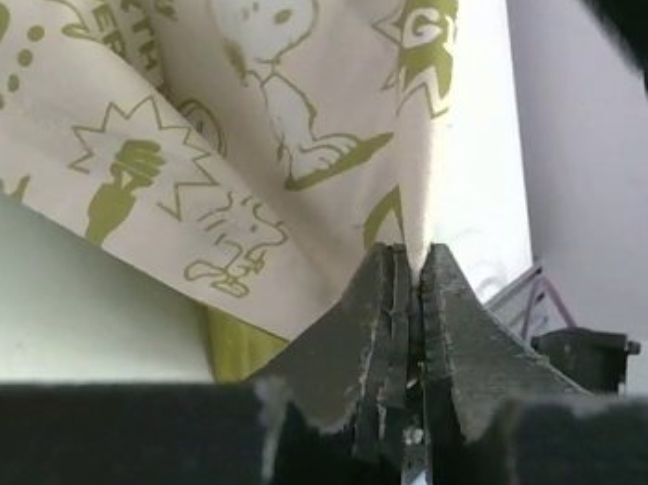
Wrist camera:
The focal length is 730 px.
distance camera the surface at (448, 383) About 7.6 centimetres.
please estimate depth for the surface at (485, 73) Approximately 70.2 centimetres.
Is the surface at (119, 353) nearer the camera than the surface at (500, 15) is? yes
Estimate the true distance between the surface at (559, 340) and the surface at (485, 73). I'd say 29.9 centimetres.
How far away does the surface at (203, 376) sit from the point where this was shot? Approximately 35.6 centimetres.
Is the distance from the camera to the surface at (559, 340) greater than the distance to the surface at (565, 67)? no
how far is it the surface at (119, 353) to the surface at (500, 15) ~58.4 centimetres
